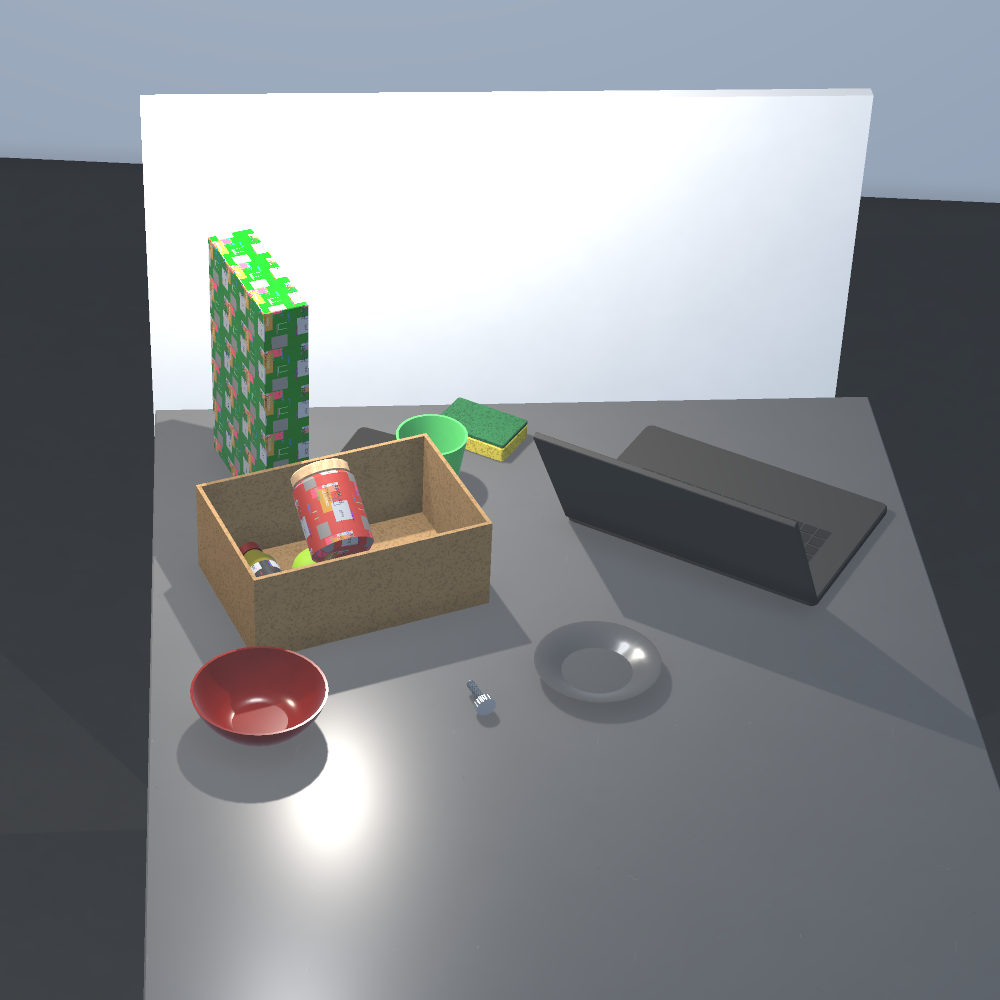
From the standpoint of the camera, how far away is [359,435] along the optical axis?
369.0 centimetres

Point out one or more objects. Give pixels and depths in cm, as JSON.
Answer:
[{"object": "laptop", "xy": [712, 517], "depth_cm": 334.5}, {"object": "plate", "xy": [597, 661], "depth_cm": 334.2}]

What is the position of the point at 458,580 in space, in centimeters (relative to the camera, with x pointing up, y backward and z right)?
(-9.6, -338.9, -5.0)

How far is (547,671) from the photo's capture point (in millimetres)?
3309

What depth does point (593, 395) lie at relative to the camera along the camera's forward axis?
4044 mm

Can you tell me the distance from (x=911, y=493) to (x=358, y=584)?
2083 millimetres

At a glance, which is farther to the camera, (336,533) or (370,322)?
(370,322)

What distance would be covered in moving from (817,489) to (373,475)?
0.575 m

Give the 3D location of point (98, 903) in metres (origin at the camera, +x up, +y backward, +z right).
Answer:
(-0.607, -4.267, -0.604)

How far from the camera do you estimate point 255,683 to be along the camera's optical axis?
3.270m

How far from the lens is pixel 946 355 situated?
219.26 inches

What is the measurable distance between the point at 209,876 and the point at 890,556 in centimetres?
99.8

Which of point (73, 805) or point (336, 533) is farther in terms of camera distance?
point (73, 805)

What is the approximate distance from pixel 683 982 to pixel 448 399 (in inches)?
50.97

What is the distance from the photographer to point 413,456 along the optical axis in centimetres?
351.1

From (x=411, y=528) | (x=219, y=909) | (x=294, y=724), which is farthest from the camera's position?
(x=411, y=528)

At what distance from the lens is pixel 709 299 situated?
396.4cm

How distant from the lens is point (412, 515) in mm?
3562
